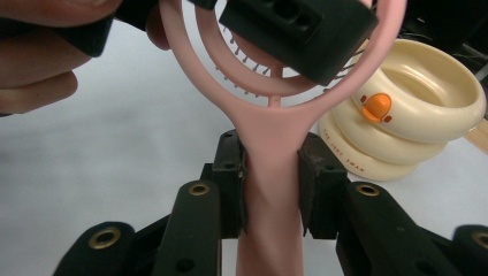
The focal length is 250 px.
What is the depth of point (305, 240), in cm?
20.1
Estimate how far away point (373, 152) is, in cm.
20.4
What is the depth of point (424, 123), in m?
0.169
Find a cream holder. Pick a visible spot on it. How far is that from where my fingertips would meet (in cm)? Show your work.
Where the fingertips would meet: pixel (263, 152), depth ≈ 11.2 cm
Cream holder: pixel (416, 107), depth ≈ 16.7 cm
Ahead = object depth − fingertip depth = 16.7 − 11.2 = 5.5 cm
Right of the fingertips ≈ 10.7 cm
Down from the fingertips ≈ -2.7 cm
Total distance = √(ahead² + right² + down²) = √(5.5² + 10.7² + (-2.7)²) = 12.3 cm
